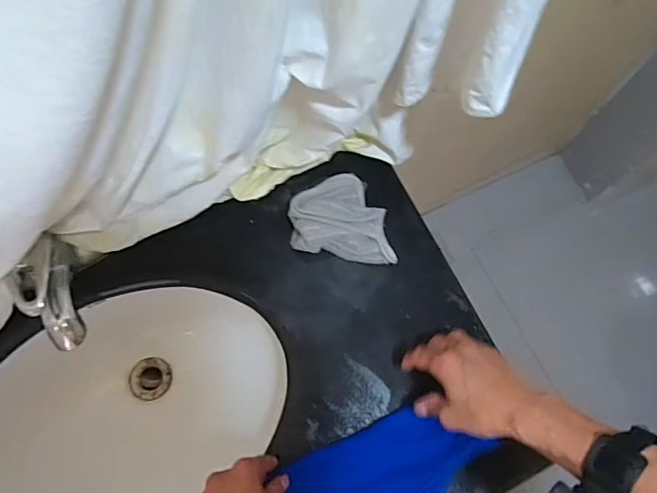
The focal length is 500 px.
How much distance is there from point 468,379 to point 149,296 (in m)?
0.497

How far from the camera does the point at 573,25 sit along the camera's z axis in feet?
4.367

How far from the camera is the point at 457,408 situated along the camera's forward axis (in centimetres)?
48.1

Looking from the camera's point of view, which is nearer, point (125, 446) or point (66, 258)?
point (66, 258)

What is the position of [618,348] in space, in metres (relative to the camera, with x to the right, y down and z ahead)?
(0.891, 0.313, 1.535)

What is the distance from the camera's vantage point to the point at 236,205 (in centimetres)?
66.1

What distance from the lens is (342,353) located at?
0.616 meters

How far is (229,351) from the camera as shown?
781 mm

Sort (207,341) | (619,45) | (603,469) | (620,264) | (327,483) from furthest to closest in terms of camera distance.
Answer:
(620,264), (619,45), (207,341), (327,483), (603,469)

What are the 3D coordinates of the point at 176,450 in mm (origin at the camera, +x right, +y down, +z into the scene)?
(-210, 282, 713)

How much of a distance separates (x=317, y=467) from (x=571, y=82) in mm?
1306

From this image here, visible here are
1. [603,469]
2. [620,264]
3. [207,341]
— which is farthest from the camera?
[620,264]

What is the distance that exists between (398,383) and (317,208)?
0.232 meters

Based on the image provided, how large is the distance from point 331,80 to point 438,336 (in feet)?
0.993

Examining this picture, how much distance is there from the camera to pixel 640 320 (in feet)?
4.857

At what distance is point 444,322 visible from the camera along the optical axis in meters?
0.628

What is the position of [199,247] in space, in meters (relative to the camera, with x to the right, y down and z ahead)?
(-0.167, 0.001, 0.655)

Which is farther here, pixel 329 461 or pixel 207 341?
pixel 207 341

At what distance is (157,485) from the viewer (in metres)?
0.680

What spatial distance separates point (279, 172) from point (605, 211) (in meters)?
1.233

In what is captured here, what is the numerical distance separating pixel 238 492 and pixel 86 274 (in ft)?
1.066

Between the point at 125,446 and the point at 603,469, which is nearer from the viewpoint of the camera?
the point at 603,469

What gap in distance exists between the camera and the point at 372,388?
1.974ft
